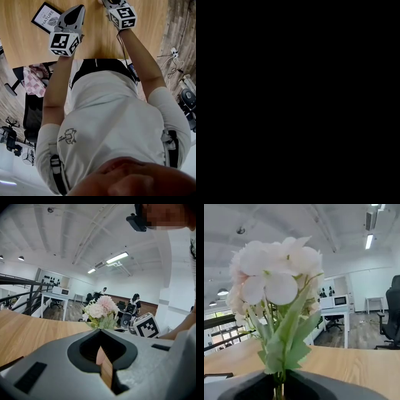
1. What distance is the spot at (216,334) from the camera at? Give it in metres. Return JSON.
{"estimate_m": 5.17}
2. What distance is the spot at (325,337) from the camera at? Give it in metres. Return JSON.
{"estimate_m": 2.31}
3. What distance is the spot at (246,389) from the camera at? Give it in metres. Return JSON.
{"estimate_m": 0.05}
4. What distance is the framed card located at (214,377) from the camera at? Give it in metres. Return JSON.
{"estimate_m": 0.19}
